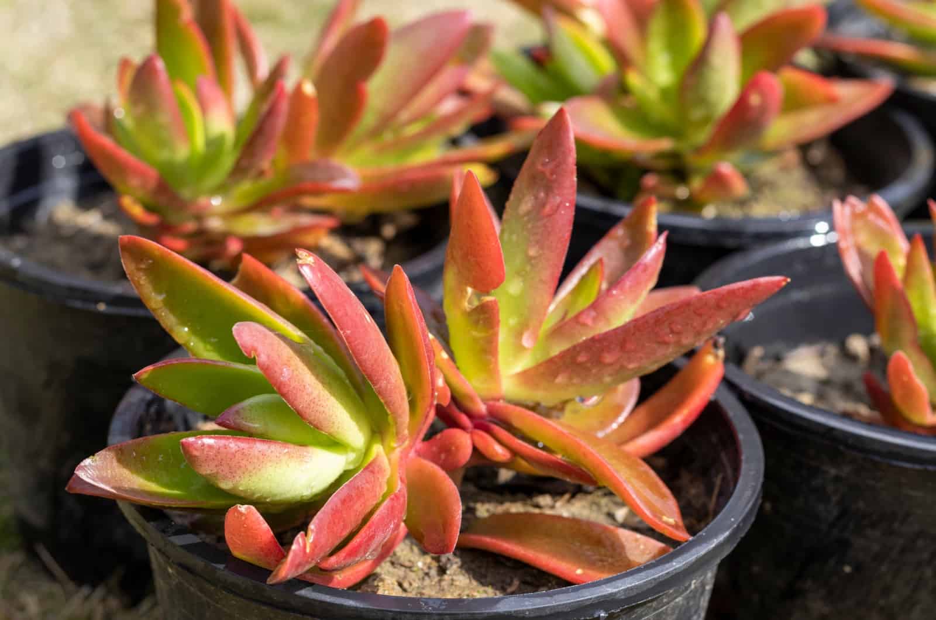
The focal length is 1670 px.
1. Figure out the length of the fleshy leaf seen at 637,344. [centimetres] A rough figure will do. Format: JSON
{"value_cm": 7}
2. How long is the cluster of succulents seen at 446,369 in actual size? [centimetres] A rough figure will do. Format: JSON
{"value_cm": 16}
